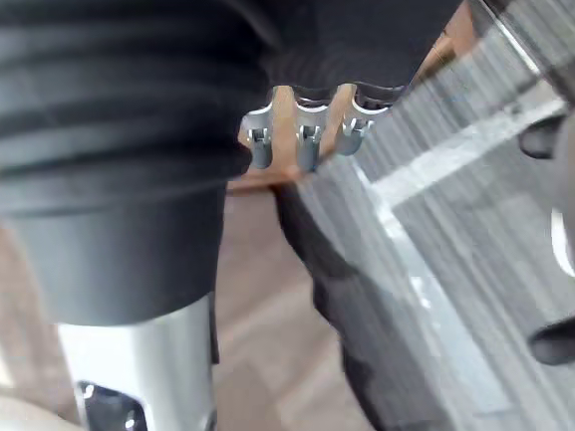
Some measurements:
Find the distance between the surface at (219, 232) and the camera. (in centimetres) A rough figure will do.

~7 cm.

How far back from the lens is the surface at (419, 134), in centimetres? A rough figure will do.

~61 cm.

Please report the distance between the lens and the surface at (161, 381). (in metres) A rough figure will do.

~0.06 m.

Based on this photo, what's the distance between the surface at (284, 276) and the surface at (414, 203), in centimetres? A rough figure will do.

~30 cm.

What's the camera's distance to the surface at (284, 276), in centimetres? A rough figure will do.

~61 cm.

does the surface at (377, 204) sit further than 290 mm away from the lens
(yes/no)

Yes.

